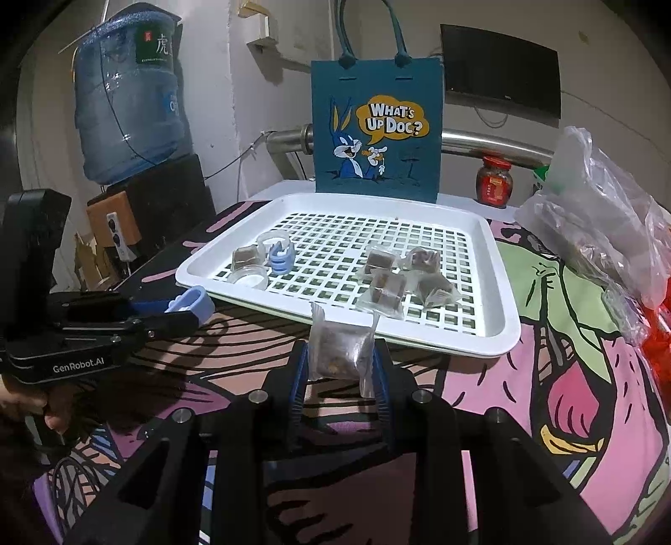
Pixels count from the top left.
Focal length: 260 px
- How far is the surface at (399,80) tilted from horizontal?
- 85°
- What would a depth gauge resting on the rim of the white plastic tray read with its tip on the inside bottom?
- 27 mm
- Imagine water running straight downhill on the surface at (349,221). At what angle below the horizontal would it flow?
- 2°
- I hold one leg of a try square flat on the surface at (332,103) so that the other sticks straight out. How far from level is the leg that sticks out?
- 2°
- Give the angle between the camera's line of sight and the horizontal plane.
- 34°
